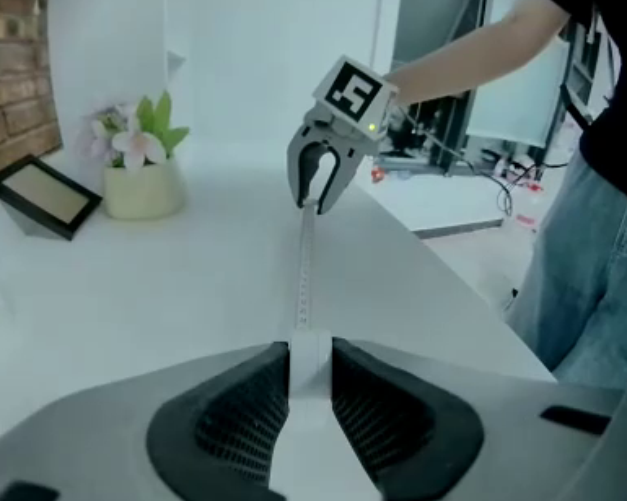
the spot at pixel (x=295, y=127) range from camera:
97.7 cm
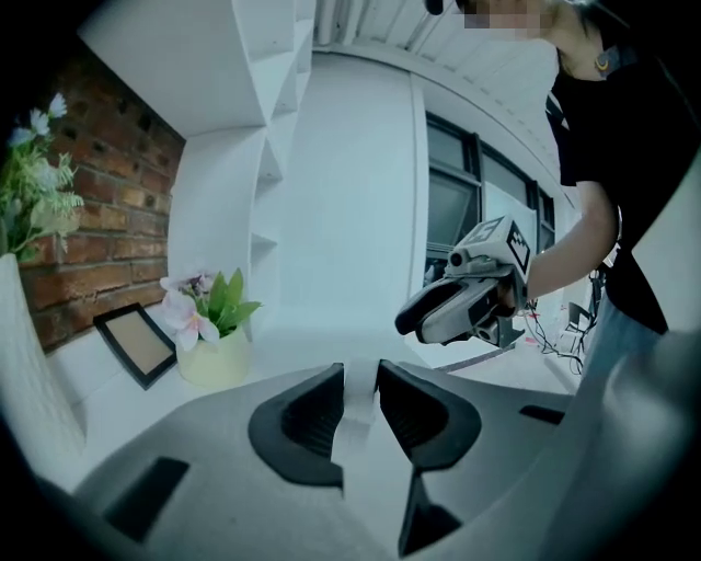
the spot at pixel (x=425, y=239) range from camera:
105.6 cm
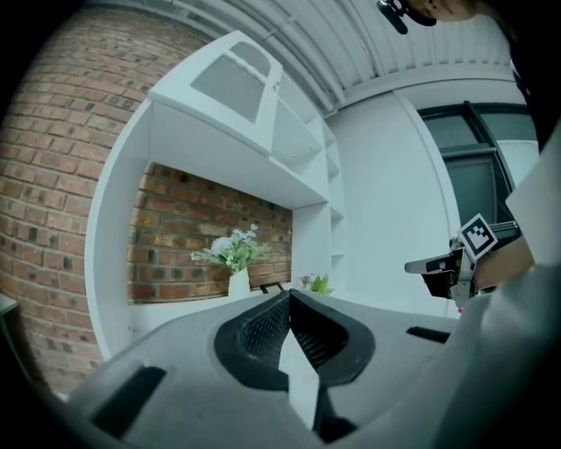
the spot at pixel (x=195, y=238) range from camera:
44.0 cm
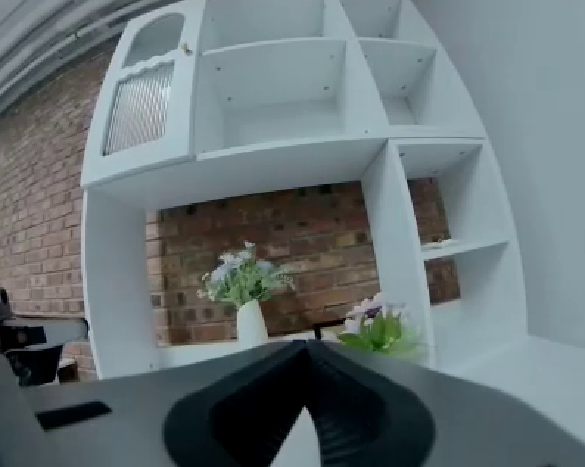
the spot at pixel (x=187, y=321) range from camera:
67.4 cm
